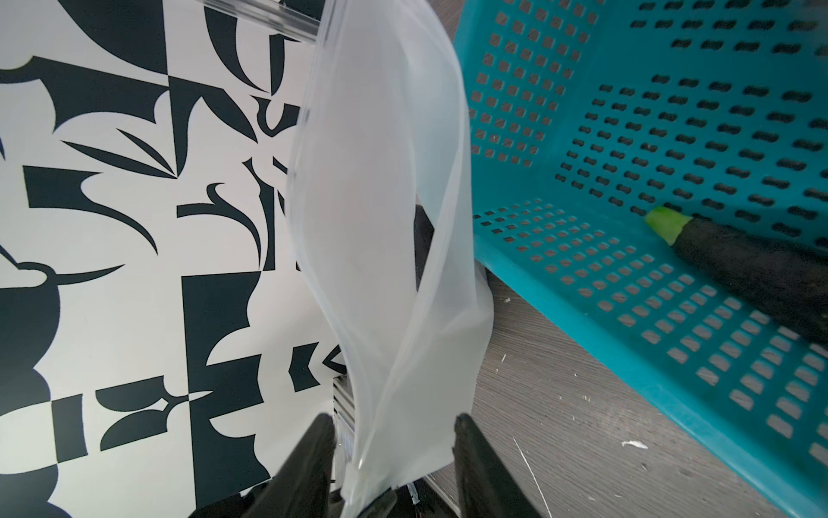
* **measured fingertip distance to the teal basket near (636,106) (centimeters):** 24.5
* **the eggplant distance (gripper tips) (centimeters):** 19.0
